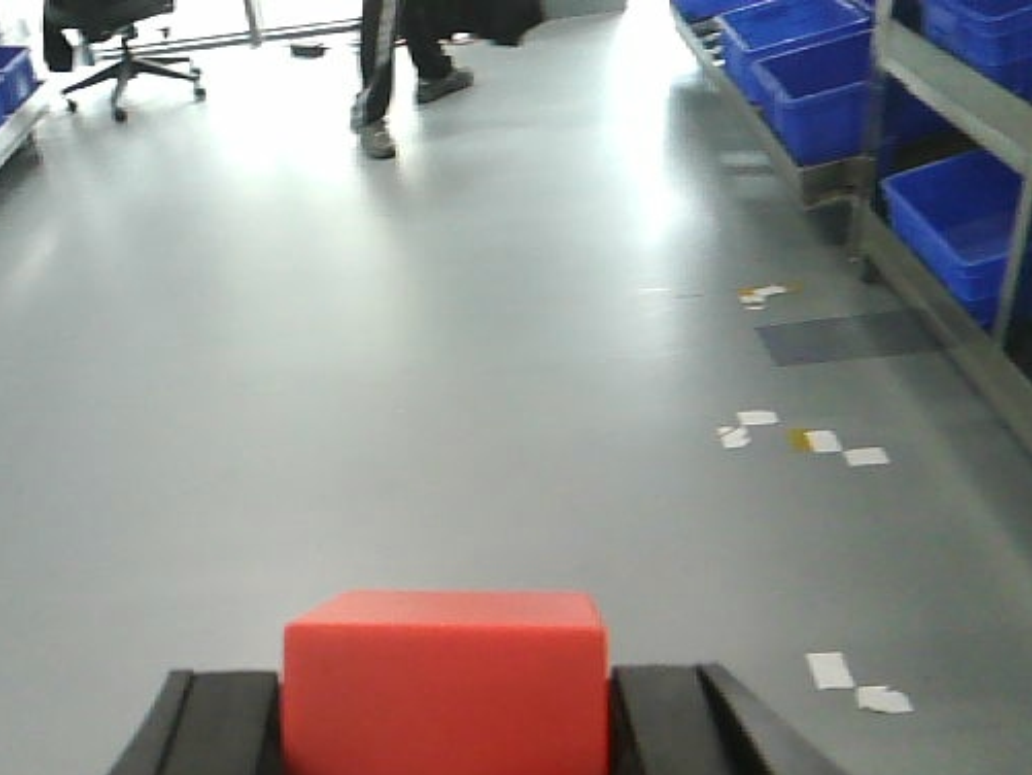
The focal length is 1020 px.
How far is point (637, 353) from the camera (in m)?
2.133
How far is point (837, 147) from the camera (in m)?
2.286
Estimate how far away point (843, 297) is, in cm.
220.5
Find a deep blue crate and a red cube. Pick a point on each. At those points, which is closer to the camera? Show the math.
Deep blue crate: at (956, 205), depth ≈ 202.2 cm
Red cube: at (443, 712), depth ≈ 10.4 cm
Comparison: 10.4 < 202.2
Answer: red cube
